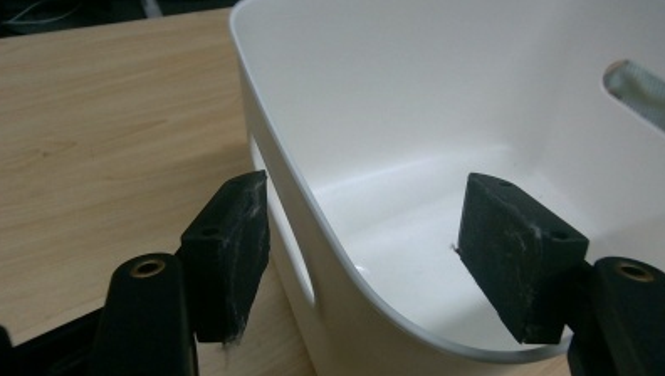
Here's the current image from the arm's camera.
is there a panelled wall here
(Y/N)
N
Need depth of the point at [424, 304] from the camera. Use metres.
0.229
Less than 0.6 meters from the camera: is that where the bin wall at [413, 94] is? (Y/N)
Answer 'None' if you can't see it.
Y
